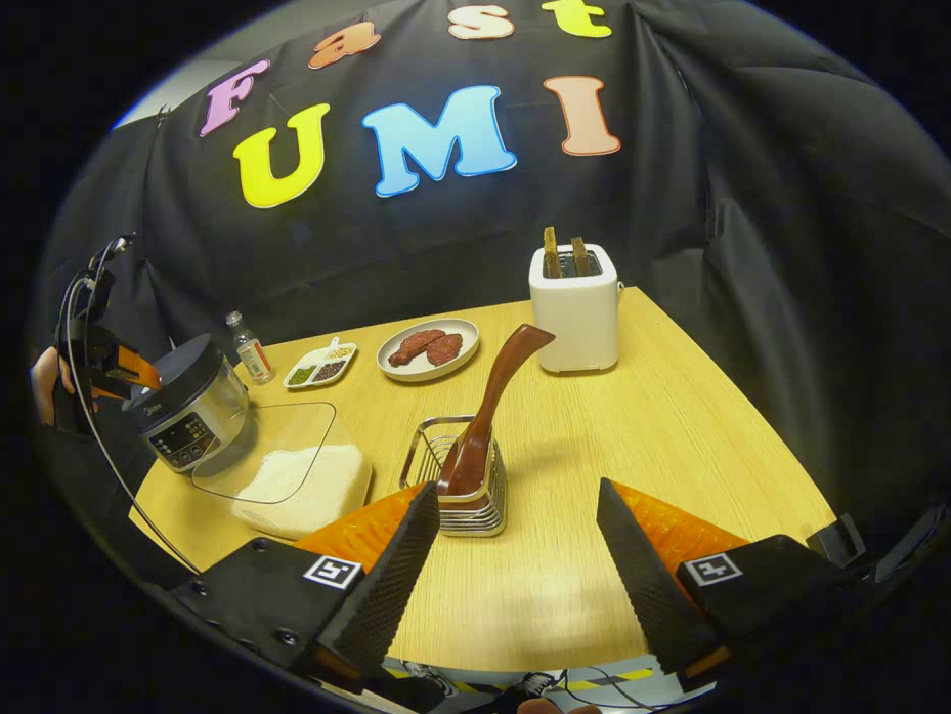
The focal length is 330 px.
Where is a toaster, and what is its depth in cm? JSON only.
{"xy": [576, 305], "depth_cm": 42.3}
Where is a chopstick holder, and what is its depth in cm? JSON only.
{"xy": [476, 519], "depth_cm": 25.3}
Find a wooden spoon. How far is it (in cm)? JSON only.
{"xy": [492, 406], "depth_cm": 27.4}
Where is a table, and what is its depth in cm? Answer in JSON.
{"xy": [638, 427], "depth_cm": 37.2}
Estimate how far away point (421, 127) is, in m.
0.59
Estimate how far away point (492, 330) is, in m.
0.66
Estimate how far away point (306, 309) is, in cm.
79.2
